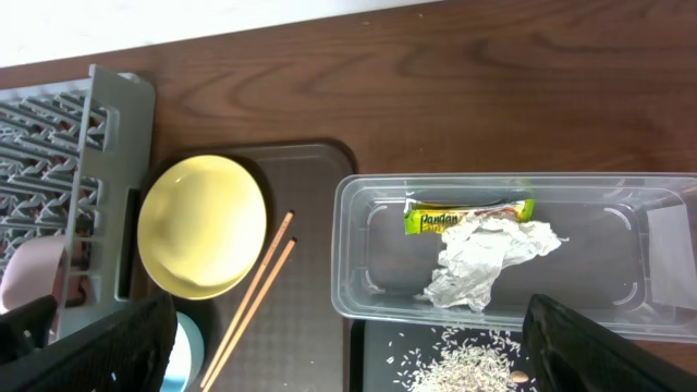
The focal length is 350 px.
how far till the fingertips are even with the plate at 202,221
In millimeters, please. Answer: 346 mm.
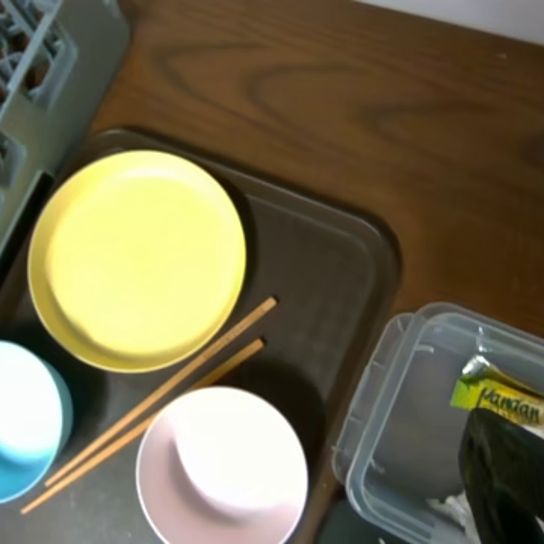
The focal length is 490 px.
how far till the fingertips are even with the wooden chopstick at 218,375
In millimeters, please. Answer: 254 mm.
